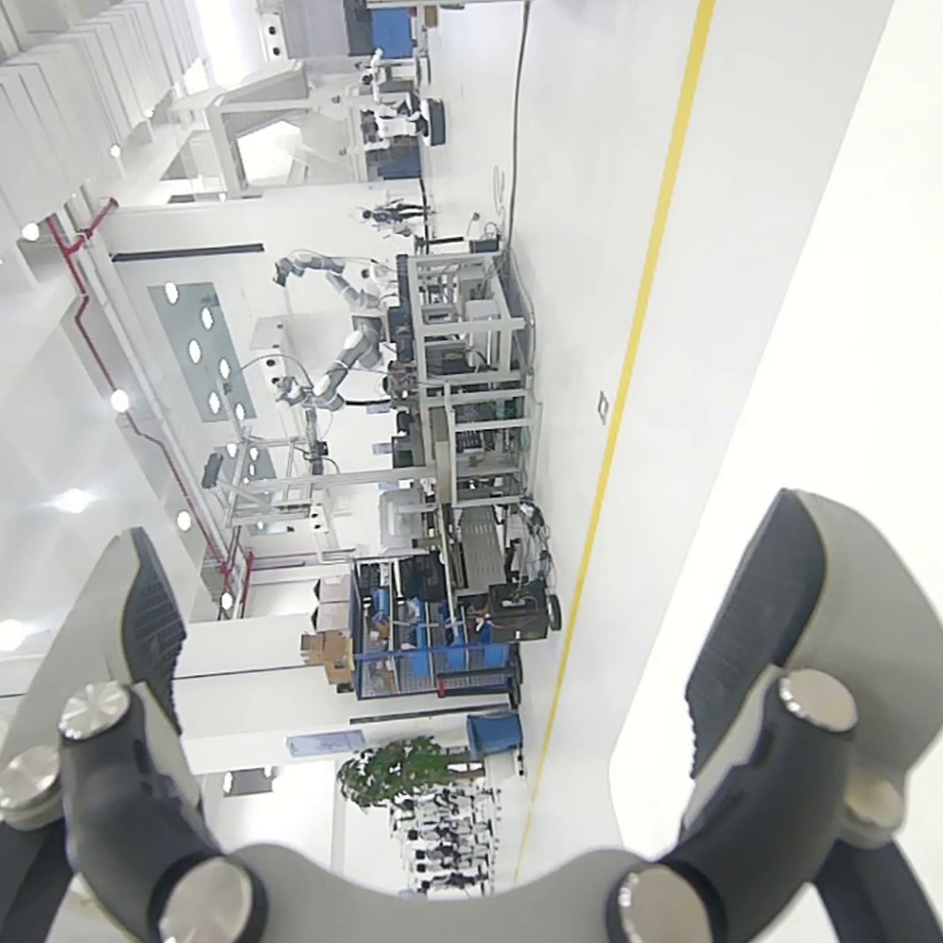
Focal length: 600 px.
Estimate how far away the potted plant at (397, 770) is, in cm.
588.7
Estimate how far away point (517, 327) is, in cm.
401.7
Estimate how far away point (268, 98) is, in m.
5.54
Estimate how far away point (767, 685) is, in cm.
7.9
